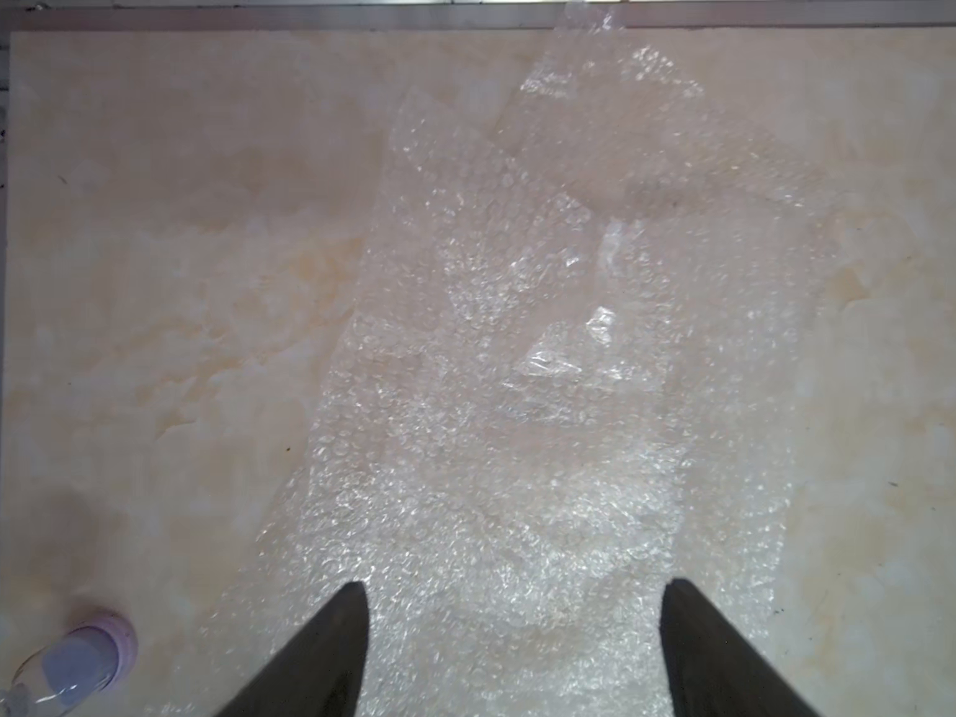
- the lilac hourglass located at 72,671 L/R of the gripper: left
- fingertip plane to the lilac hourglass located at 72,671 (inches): 3.2
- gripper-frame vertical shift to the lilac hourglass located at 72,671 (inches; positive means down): 6.7
